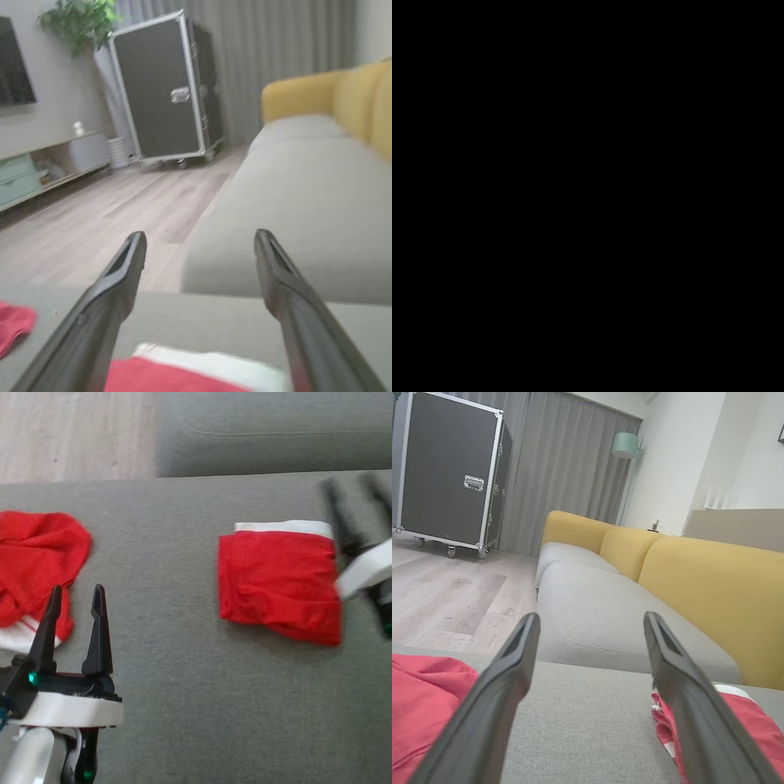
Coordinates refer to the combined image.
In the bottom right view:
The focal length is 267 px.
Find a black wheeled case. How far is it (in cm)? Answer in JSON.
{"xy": [450, 473], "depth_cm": 217.5}
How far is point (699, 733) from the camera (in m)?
0.072
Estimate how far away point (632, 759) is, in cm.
27.4
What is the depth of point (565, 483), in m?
3.366
